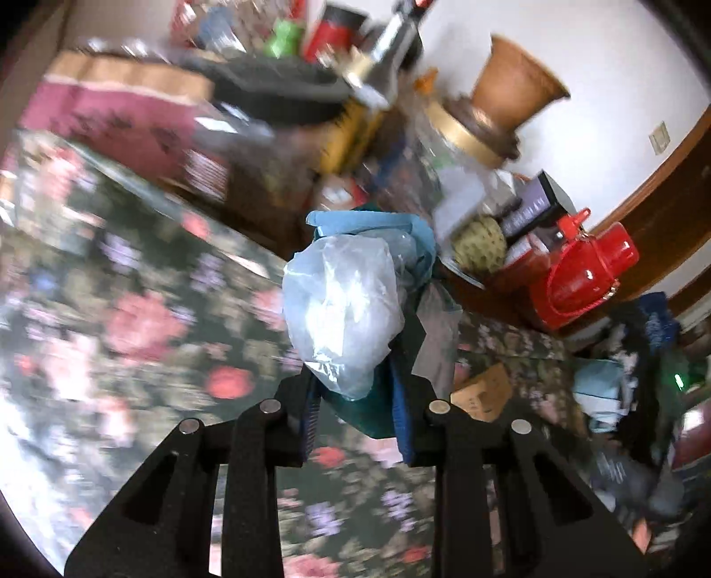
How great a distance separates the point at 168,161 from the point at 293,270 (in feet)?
0.610

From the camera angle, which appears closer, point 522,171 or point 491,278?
point 491,278

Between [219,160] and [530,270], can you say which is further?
[530,270]

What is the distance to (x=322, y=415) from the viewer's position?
17.8 centimetres

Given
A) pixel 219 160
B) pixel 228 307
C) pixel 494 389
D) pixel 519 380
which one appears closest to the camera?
pixel 219 160

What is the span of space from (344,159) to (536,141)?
0.454 metres

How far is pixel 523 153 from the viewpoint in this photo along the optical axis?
448 millimetres

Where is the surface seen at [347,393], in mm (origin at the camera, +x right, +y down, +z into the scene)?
(-3, 39, 93)

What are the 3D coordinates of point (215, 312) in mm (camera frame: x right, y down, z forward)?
(-104, 19, 181)

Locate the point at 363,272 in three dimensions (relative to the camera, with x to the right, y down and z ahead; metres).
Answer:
(0.002, -0.005, 0.089)

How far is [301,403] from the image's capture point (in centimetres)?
8.1

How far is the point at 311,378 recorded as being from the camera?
9.4 centimetres

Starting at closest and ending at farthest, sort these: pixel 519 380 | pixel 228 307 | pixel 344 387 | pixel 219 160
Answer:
pixel 344 387 < pixel 219 160 < pixel 228 307 < pixel 519 380

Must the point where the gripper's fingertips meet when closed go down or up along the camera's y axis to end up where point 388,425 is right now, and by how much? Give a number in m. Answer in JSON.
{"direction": "down", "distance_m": 0.026}

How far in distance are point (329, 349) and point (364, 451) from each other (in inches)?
5.34

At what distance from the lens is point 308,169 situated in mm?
186

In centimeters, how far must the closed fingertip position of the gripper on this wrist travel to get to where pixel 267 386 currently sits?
8.3

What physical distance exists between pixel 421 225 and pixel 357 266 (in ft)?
0.170

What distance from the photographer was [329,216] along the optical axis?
11.5cm

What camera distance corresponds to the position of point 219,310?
0.184 m

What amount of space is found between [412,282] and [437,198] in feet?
0.468

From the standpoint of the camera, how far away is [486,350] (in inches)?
10.73

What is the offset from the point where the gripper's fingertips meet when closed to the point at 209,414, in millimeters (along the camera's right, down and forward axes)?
(-96, 49, 16)

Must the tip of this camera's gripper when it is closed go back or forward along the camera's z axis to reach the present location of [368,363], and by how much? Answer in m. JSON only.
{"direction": "back", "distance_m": 0.042}

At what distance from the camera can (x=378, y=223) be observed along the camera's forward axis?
0.389ft

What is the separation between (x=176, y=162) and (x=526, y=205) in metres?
0.427

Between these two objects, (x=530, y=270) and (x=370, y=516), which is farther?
(x=530, y=270)
